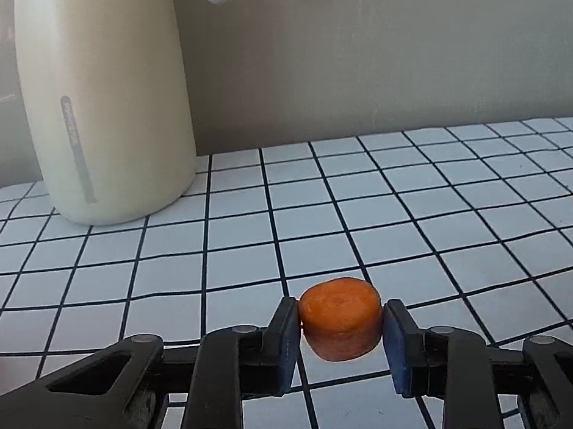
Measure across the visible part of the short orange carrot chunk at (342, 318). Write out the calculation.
Real size: about 2.6 cm
Edge pixels: (332, 279), (353, 359)
Apparent size = sqrt((353 - 332)^2 + (359 - 279)^2) = 83 px
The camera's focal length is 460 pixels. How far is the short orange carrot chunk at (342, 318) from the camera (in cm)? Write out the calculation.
Distance = focal length * real size / apparent size = 460 * 2.6 / 83 = 14.4 cm
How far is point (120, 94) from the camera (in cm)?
27.6
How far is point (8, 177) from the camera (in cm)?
40.1
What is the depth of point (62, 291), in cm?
24.6
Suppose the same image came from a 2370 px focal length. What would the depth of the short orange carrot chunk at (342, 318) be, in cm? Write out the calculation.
Distance = focal length * real size / apparent size = 2370 * 2.6 / 83 = 74.2 cm
